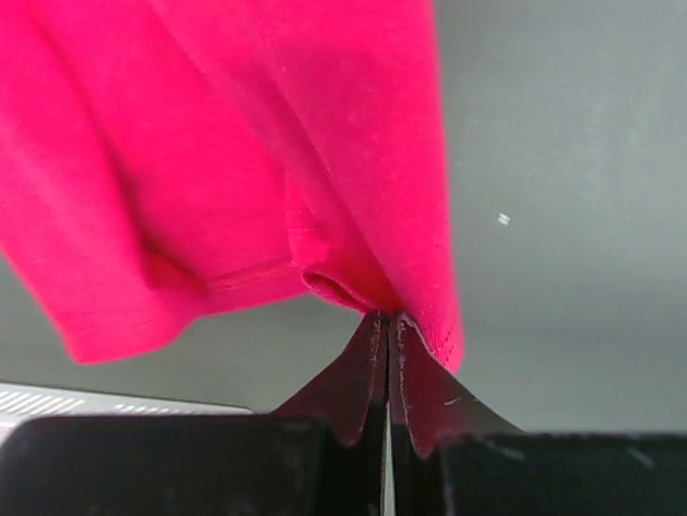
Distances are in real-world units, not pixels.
Give an estimate of the distance between the spot at (455, 54) and the spot at (295, 349).
=> 15.8 cm.
With the spot at (409, 276) as zero, what's the depth of the spot at (555, 232)?
=> 2.7 cm.
Need depth of the spot at (261, 380) from the camera.
=> 28.3 cm.
Which is nearer in depth, the spot at (412, 196) or the spot at (21, 204)?
=> The spot at (412, 196).
From the camera, how far is the spot at (295, 349)?
=> 26.7 cm.
